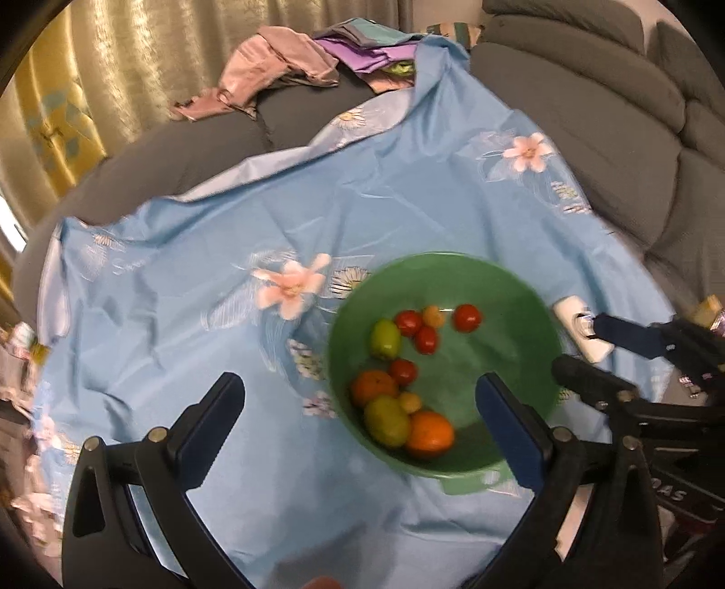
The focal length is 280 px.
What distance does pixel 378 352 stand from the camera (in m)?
0.27

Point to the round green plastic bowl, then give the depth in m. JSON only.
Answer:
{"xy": [535, 308], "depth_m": 0.224}

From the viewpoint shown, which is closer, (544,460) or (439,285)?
(544,460)

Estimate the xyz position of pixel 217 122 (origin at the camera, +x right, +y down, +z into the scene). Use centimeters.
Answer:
(-29.6, -35.3, 42.4)

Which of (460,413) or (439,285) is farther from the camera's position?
(439,285)

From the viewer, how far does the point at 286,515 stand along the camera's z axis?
0.19 meters

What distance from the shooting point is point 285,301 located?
0.31 m

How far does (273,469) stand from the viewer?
8.70 inches

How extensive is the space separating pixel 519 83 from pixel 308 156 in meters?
0.57

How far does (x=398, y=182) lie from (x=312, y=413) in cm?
41.5

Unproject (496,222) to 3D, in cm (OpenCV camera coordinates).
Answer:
(21.7, -12.0, 40.7)

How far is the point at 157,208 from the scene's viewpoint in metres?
0.39

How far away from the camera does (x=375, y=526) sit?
176mm

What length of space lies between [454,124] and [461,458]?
0.65 metres

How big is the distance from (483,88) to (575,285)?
0.51 metres

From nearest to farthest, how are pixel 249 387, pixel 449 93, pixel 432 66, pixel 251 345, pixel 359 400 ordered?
pixel 359 400 → pixel 249 387 → pixel 251 345 → pixel 432 66 → pixel 449 93

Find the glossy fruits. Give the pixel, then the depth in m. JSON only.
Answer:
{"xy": [403, 376], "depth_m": 0.252}

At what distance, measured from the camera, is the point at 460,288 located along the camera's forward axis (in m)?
0.28

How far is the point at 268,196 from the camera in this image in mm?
478
